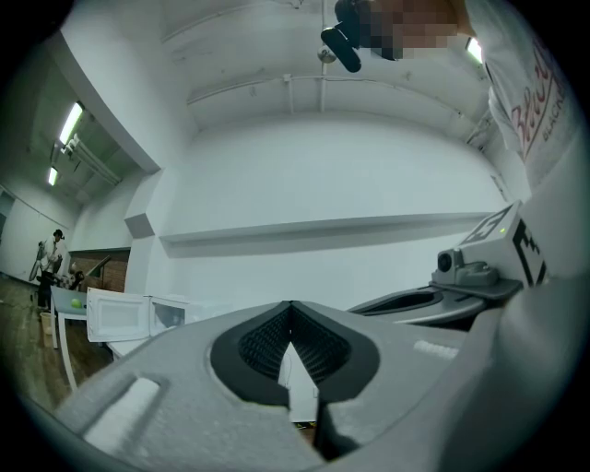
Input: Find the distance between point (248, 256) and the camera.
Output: approx. 38.8 inches
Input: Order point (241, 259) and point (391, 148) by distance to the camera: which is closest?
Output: point (241, 259)
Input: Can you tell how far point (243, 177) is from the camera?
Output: approx. 42.0 inches
